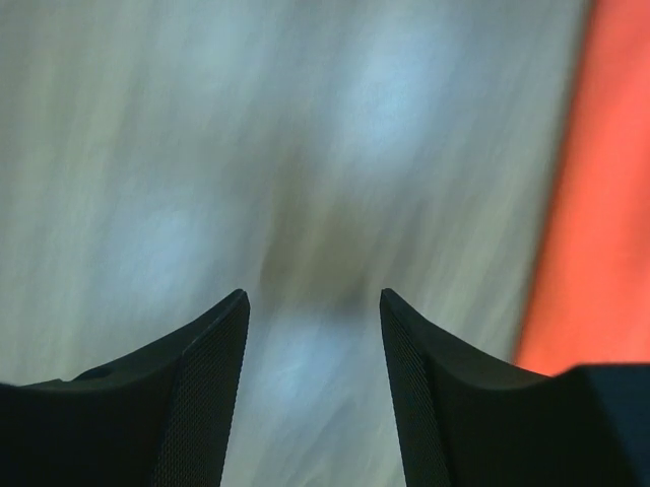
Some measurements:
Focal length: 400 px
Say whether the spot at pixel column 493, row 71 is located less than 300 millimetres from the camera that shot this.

yes

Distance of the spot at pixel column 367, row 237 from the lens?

around 166 millimetres

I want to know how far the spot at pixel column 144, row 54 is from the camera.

around 143 millimetres

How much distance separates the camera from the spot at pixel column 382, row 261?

around 169 millimetres

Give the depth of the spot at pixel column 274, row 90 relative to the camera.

around 149 millimetres

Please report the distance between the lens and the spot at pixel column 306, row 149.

around 155 millimetres

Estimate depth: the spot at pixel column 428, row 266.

around 171 millimetres

